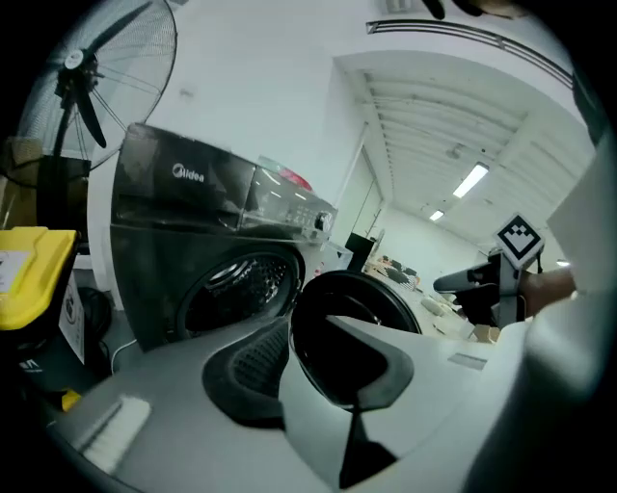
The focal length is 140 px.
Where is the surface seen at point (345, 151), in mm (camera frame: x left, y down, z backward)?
(-491, -1258, -1694)

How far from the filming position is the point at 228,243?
0.247m

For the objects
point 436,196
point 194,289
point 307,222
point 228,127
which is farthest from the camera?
point 436,196

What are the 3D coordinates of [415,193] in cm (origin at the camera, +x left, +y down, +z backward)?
(-322.7, -161.1, -364.6)

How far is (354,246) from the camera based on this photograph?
2.202 metres

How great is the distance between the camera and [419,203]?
4.207m

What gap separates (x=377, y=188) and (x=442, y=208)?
2.218 meters

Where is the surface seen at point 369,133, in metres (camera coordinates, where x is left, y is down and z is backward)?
(-1.027, -1.905, -1.972)

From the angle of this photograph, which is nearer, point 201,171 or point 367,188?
point 201,171

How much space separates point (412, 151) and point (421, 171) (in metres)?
0.716

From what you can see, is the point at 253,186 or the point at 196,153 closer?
the point at 196,153

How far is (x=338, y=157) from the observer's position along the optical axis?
5.360 feet

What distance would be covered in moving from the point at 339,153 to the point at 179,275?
195.4 centimetres

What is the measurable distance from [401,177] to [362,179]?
1.520 metres

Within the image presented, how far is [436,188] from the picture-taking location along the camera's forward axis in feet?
9.009

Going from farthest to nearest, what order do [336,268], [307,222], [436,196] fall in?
[436,196] → [336,268] → [307,222]

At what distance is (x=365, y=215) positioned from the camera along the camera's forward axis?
4.016 m

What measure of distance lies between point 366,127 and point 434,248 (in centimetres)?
514.3

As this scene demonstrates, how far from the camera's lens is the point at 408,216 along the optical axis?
500.9cm

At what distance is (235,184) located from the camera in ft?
0.699

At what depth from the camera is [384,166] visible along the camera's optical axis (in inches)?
117.95

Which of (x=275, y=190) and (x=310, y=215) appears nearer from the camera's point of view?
(x=275, y=190)

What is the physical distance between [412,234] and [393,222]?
0.848 m
